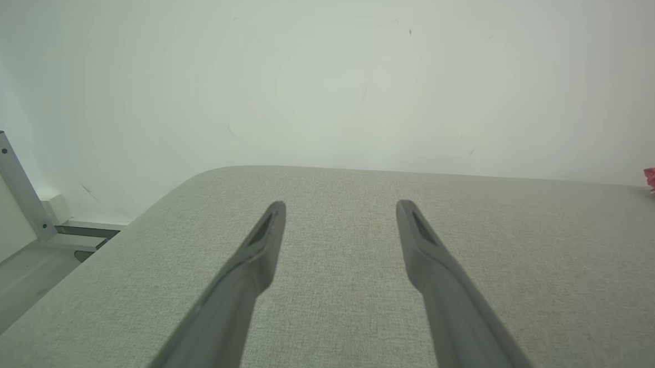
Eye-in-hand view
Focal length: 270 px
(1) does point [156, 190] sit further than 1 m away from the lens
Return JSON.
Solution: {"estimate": false}
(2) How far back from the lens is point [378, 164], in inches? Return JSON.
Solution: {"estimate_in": 26.6}
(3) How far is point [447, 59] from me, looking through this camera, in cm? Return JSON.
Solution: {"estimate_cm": 57.1}
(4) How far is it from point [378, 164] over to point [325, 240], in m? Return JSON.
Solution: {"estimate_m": 0.406}
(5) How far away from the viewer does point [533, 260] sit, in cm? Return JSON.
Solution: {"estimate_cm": 27.1}
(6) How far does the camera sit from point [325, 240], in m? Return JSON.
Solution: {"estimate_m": 0.306}
